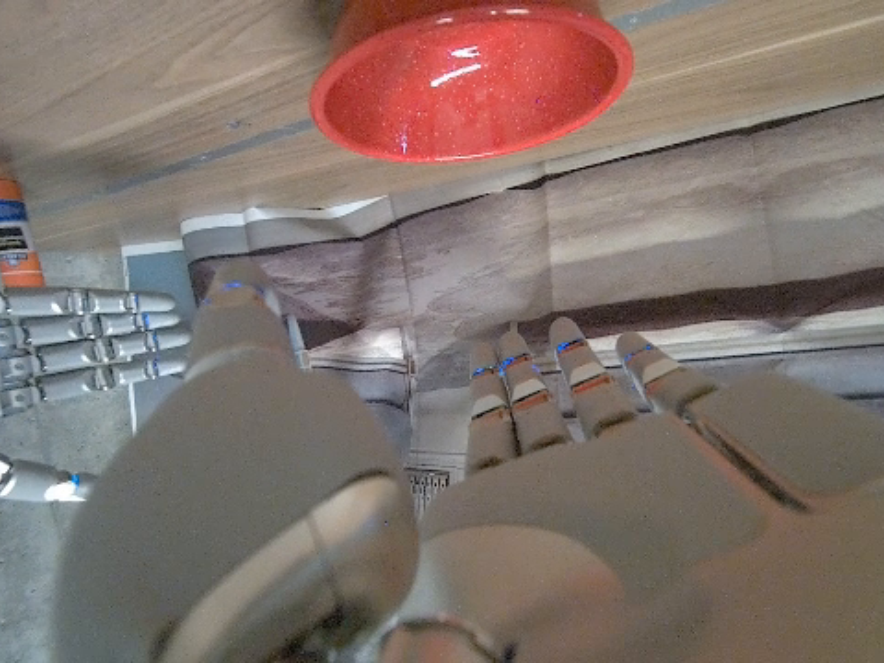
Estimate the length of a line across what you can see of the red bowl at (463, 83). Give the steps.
Physical size ≈ 14.7 cm
Opposite edges: (313, 86), (628, 78)
Size in the image = √((628 - 313)² + (86 - 78)²) = 315 px
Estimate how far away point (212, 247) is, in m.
0.60
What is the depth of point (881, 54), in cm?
34.1
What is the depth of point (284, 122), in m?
0.33
